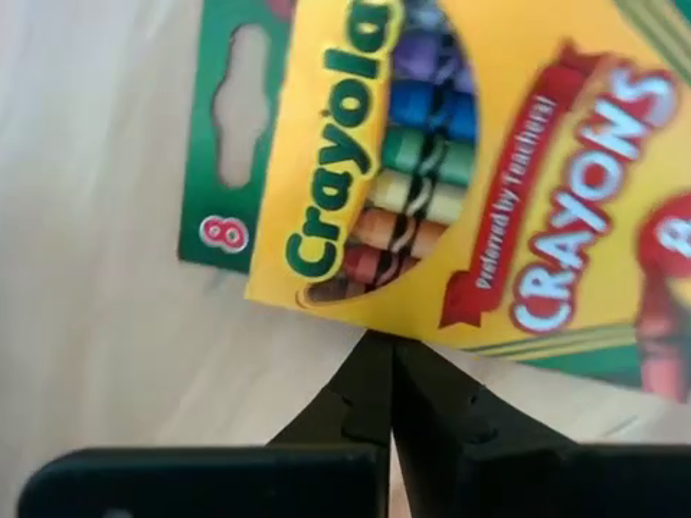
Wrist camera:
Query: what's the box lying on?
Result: It's lying on a pale, light-coloured surface.
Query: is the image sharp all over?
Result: No, it's soft and blurry in places.
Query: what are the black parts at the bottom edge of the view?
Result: They look like the gripper's own fingers.
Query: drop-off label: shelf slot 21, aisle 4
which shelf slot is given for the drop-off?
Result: slot 21
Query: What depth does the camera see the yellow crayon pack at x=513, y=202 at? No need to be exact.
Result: 88 millimetres
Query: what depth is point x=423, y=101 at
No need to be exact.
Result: 84 millimetres
